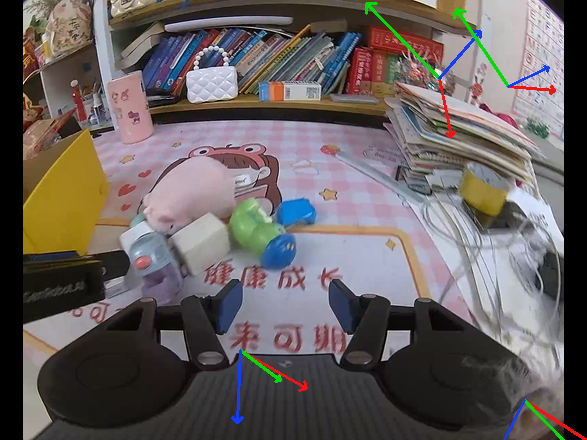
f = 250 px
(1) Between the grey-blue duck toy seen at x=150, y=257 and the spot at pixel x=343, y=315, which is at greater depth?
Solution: grey-blue duck toy seen at x=150, y=257
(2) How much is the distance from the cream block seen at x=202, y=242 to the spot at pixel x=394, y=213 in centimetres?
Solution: 25.4
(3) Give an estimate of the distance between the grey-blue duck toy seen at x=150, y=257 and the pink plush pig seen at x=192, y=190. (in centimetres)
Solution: 9.6
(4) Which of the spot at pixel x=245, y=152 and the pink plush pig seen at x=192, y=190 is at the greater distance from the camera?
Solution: spot at pixel x=245, y=152
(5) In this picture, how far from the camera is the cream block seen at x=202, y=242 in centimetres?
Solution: 23.8
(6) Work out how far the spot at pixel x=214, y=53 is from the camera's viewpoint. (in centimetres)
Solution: 52.1
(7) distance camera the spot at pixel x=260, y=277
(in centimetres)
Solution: 25.6
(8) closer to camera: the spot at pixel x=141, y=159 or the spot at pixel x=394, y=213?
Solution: spot at pixel x=394, y=213
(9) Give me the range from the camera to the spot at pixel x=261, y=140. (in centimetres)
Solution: 48.5
